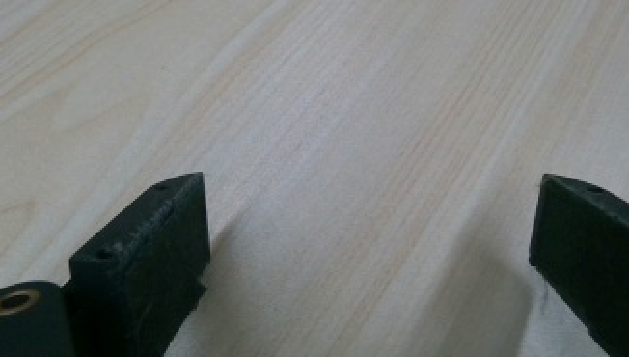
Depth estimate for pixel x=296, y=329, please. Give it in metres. 0.100 metres
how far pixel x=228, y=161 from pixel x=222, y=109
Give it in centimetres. 1.8 centimetres
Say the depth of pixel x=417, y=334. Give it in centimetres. 9.9 centimetres
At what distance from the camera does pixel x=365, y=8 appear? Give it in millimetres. 144 millimetres
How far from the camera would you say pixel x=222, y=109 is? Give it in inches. 5.0 inches
